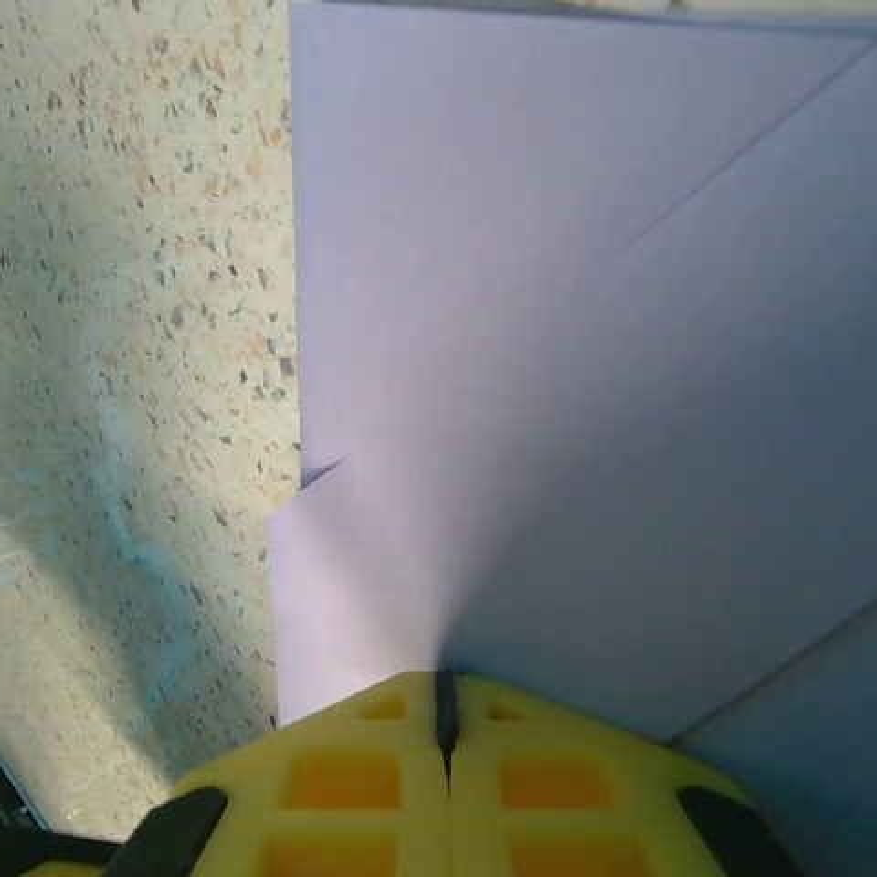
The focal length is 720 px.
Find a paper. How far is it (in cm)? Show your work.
Location: (647, 439)
Edge pixels: (646, 37), (646, 733)
Apparent size = 733 - 37 = 696 px
Real size ≈ 6.3 cm
Distance from the camera = focal length × real size / apparent size = 720 × 6.3 / 696 = 6.5 cm
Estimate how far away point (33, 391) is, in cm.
17.7
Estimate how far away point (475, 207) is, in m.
0.068
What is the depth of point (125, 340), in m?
0.131
